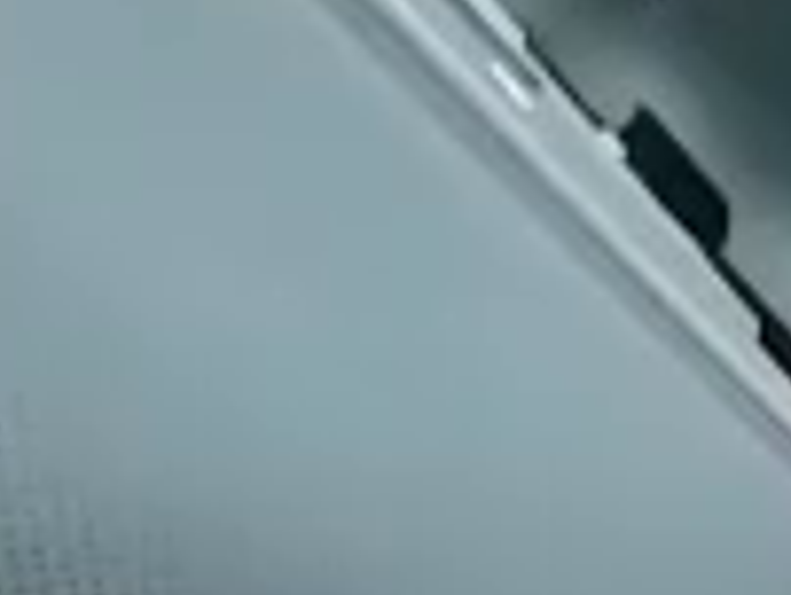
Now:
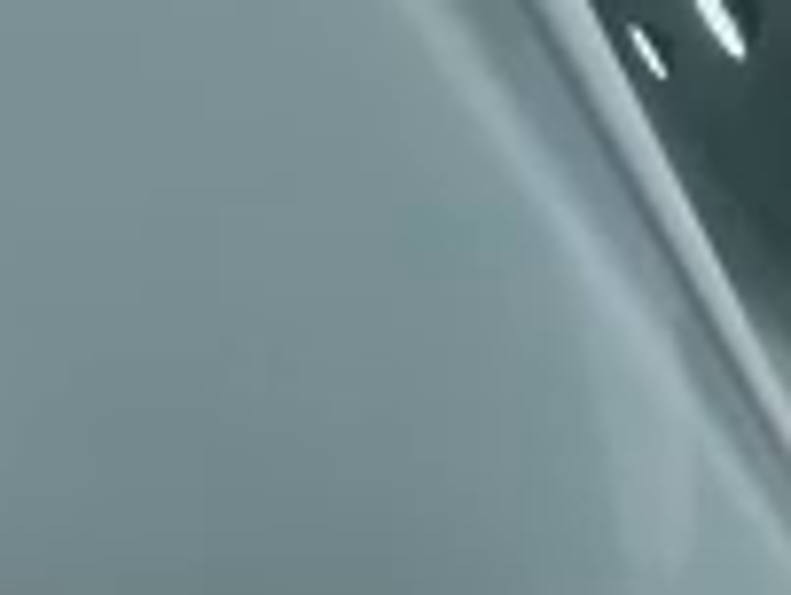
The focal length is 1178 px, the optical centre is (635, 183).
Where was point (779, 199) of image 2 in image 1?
out of view
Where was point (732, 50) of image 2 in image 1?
out of view
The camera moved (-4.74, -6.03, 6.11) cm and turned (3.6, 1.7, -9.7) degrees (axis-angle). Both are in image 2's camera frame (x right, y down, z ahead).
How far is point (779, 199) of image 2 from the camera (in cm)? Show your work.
In image 1: out of view, so can't triangulate
Depth by eye ≈ 558.0 cm
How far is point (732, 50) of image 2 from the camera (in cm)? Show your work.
In image 1: out of view, so can't triangulate
Depth by eye ≈ 573.1 cm
